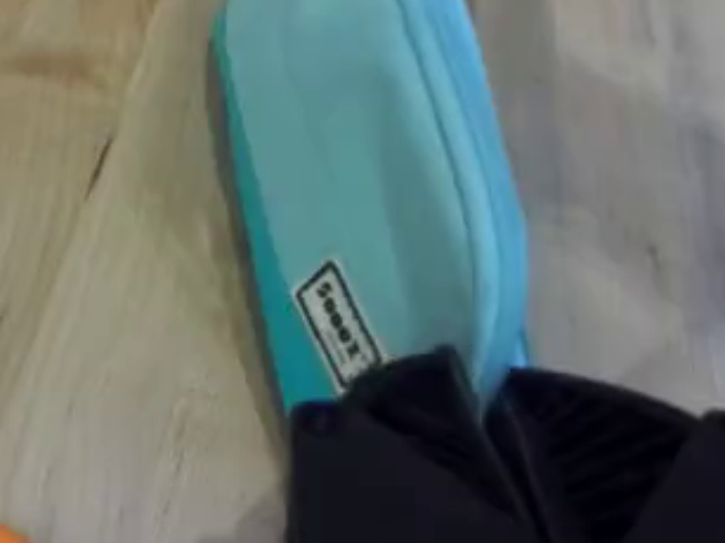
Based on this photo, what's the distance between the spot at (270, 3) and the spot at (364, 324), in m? 0.112 m.
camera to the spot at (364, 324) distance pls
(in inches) 8.5 in.
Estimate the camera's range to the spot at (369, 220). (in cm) 21.8 cm.
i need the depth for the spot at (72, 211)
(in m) 0.282 m.
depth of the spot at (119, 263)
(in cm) 27.6 cm.
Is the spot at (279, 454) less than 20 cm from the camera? No.
